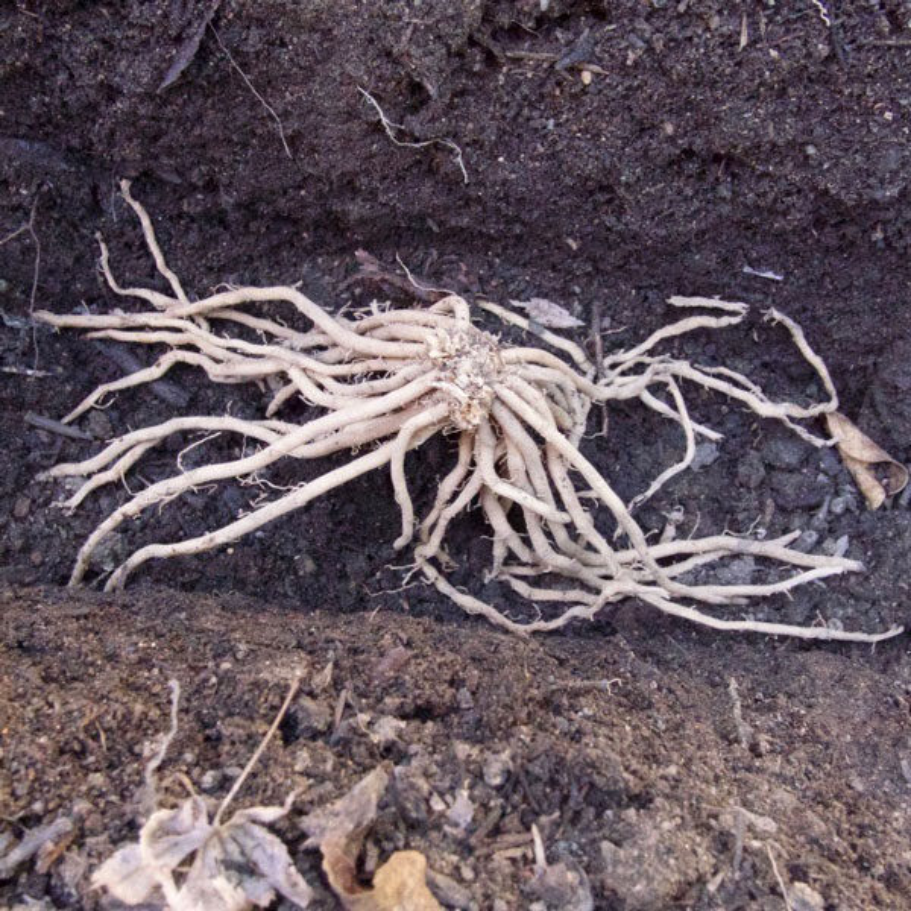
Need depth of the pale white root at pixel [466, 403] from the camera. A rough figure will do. 62 cm
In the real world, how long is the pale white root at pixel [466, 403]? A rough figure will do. 40 cm
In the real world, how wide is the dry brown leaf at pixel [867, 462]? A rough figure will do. 2 cm
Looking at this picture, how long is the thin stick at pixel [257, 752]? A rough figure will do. 6 cm
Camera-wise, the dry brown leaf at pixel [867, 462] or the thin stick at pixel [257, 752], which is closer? The thin stick
